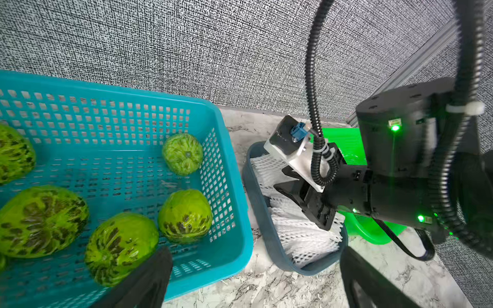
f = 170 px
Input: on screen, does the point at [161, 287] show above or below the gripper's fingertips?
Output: Below.
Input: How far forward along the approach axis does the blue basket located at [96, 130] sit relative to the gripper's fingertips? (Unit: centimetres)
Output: ~19.6 centimetres.
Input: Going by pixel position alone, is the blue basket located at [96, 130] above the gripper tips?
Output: Yes.
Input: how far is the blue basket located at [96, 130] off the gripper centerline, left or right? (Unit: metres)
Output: Left 0.244 metres.
